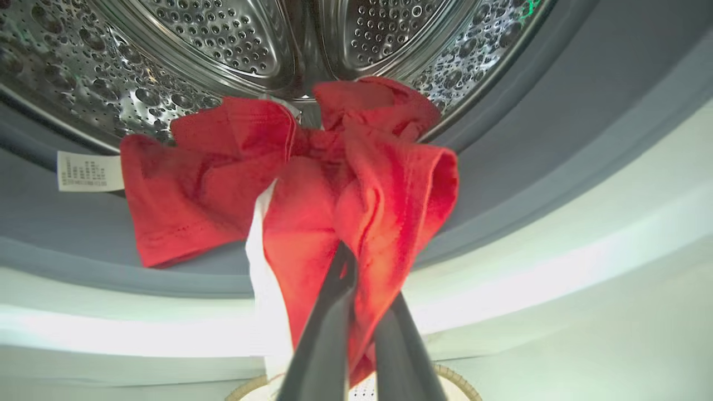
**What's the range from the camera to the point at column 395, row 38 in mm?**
about 391 mm

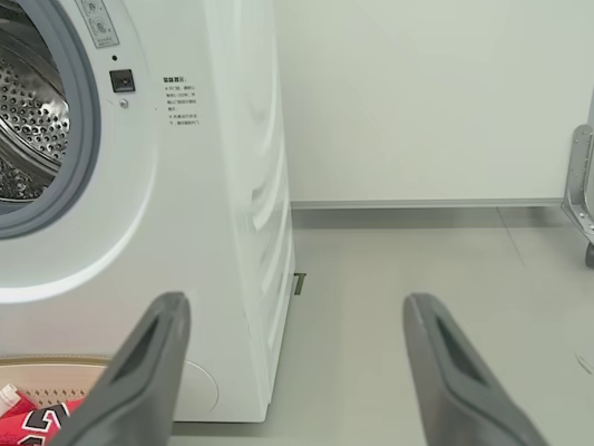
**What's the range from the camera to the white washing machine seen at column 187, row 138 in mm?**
about 544 mm

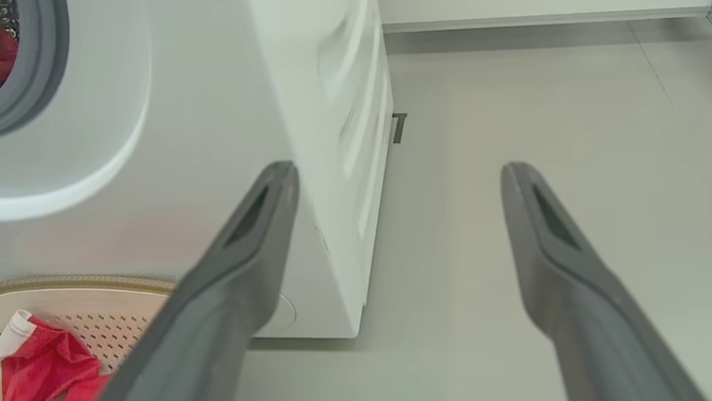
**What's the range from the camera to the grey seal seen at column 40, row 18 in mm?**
about 353 mm

